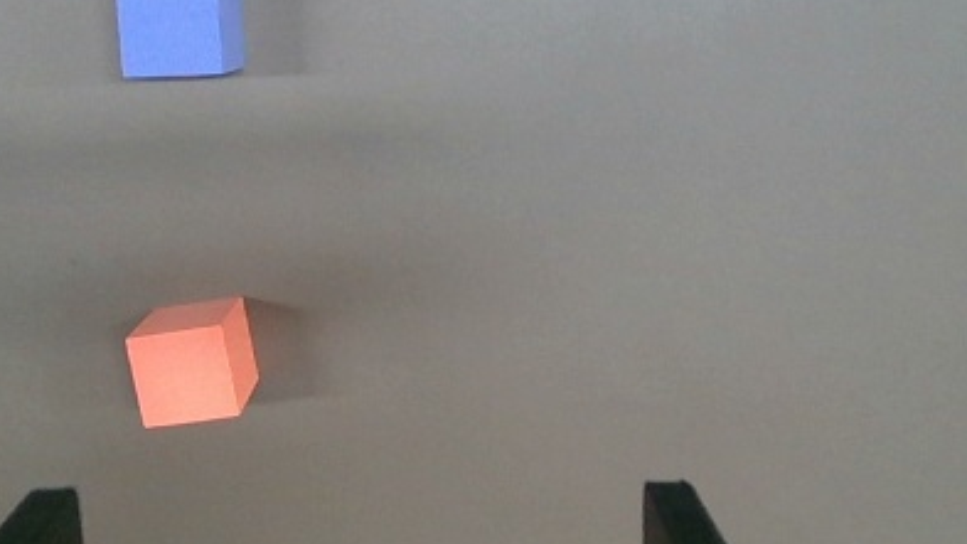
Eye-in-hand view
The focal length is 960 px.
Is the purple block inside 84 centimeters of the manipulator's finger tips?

Yes.

